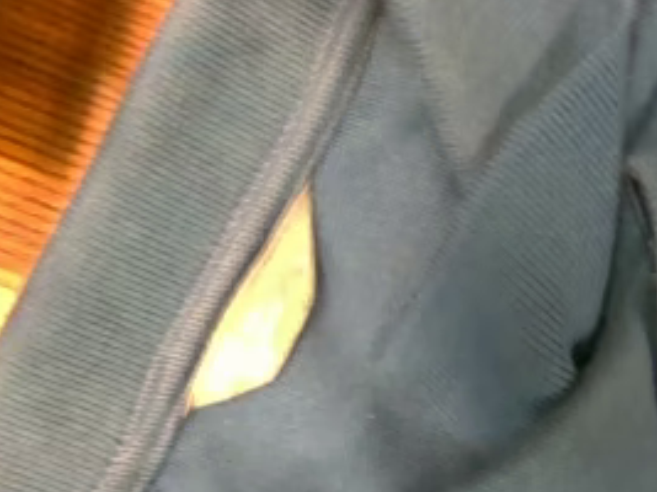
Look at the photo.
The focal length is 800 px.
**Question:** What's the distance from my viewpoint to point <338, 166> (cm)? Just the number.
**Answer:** 15.9

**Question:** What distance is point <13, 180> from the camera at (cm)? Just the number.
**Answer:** 15.8

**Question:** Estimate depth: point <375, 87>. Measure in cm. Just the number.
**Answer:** 15.8

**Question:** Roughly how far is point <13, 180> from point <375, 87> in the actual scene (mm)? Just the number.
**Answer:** 73

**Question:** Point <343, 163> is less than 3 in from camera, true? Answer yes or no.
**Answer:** No.

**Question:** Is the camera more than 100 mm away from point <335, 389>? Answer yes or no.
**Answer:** Yes.

